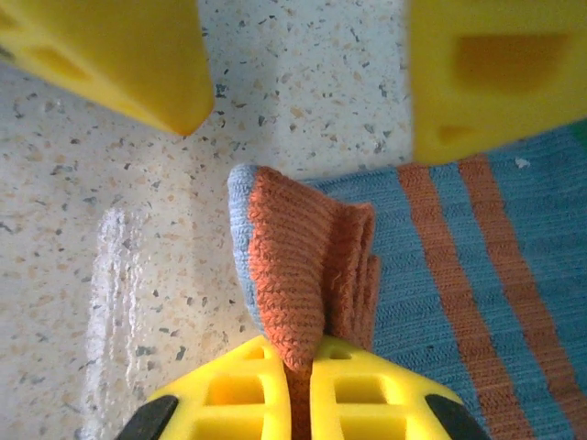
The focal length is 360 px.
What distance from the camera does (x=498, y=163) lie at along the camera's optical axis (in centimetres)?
11.6

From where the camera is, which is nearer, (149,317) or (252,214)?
(252,214)

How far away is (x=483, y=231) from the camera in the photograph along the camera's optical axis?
11.1cm

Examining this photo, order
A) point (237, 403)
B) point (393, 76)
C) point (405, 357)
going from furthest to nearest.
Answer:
point (393, 76), point (405, 357), point (237, 403)

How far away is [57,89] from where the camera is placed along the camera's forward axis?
0.119 meters

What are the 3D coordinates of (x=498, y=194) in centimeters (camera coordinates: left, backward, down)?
(-6.5, -11.4, -0.9)

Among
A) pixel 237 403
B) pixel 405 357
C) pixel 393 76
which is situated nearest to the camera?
pixel 237 403

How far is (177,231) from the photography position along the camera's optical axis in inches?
4.39

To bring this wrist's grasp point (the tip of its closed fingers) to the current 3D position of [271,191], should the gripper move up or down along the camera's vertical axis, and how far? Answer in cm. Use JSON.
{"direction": "up", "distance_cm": 4.3}

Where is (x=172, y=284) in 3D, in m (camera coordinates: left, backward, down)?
(0.037, -0.108, 0.018)

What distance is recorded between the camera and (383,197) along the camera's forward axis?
11.2 centimetres

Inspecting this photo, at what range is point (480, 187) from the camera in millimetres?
114

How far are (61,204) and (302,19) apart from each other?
10.4 cm

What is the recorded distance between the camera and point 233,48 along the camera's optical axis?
0.415 ft

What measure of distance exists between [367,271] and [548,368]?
0.059 metres

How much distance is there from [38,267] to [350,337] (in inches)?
3.70

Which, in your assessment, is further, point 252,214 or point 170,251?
point 170,251

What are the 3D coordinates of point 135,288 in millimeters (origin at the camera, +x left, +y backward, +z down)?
(48, -107, 19)

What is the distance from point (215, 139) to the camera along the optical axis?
4.68 inches

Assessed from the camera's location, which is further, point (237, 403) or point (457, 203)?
point (457, 203)

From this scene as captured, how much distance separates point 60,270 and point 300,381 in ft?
0.267

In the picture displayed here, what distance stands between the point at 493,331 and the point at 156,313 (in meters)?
0.099

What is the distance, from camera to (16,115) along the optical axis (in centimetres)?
11.7

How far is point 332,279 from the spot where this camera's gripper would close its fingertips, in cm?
2.2

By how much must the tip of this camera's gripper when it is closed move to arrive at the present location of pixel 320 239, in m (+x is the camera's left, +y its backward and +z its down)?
(-0.005, -0.003, -0.030)

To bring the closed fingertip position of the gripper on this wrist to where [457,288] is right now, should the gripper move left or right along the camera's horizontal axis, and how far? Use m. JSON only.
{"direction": "right", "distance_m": 0.047}
